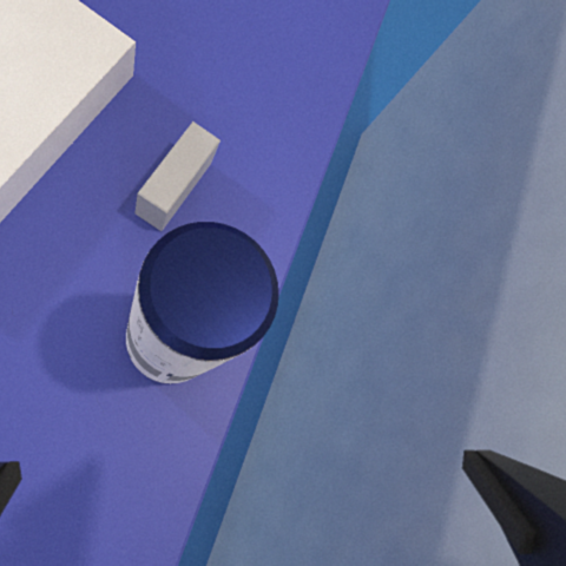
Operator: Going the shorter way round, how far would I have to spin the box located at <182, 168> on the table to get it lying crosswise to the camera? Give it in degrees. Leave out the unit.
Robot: 60
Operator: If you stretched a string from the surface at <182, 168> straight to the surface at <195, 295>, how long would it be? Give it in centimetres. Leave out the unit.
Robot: 14
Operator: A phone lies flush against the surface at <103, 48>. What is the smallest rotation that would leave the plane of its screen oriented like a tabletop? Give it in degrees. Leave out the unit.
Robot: 0
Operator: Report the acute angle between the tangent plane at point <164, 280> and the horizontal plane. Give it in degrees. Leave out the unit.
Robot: 0
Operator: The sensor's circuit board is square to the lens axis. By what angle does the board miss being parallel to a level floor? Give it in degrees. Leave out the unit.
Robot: 23
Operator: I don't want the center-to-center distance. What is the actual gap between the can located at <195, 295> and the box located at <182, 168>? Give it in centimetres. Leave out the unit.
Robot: 4
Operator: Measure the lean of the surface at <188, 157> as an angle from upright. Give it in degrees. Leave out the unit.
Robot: 90
